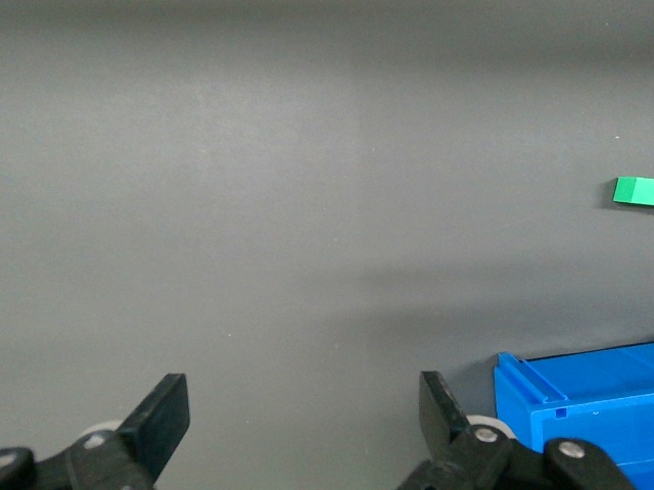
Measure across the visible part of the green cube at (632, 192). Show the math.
Real span: about 3.7 cm
Edge pixels: (632, 204), (634, 177)
Span in the image = sqrt((634 - 632)^2 + (204 - 177)^2) = 27 px
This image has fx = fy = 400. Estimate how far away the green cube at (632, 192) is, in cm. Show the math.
Depth = focal length * real span / span in the image = 400 * 3.7 / 27 = 54.8 cm
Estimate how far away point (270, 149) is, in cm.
54.2
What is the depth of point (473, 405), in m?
0.615
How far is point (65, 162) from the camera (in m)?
0.540
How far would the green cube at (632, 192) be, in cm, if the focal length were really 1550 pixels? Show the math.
Depth = focal length * real span / span in the image = 1550 * 3.7 / 27 = 212.4 cm
